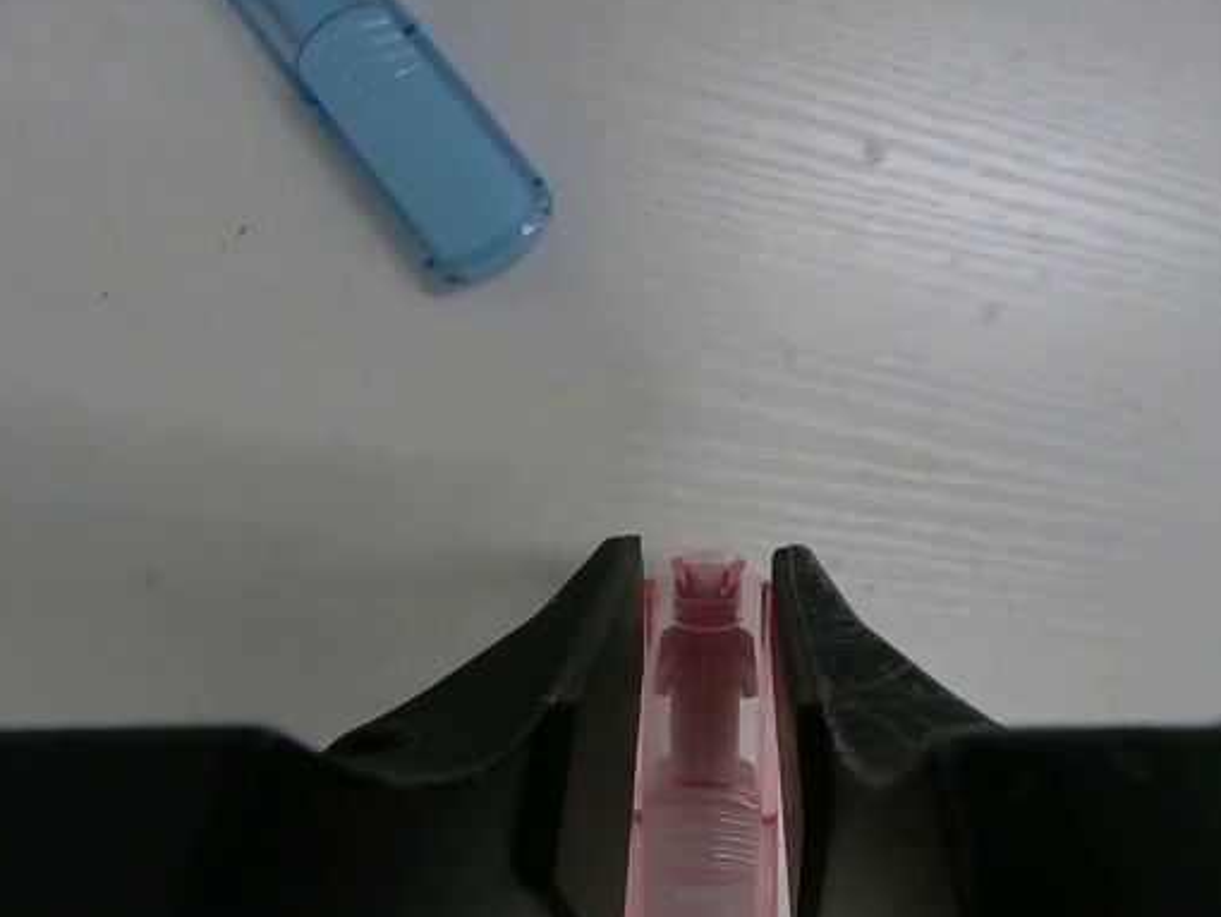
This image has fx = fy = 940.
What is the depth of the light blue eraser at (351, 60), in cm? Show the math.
Actual size ≈ 2.4 cm
Edge pixels: (302, 97), (410, 19)
Size in pixels = sqrt((410 - 302)^2 + (97 - 19)^2) = 133 px
Depth = focal length * actual size / size in pixels = 940 * 2.4 / 133 = 17.0 cm
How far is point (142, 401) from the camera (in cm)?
17.5
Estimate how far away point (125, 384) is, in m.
0.174
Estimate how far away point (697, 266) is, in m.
0.187
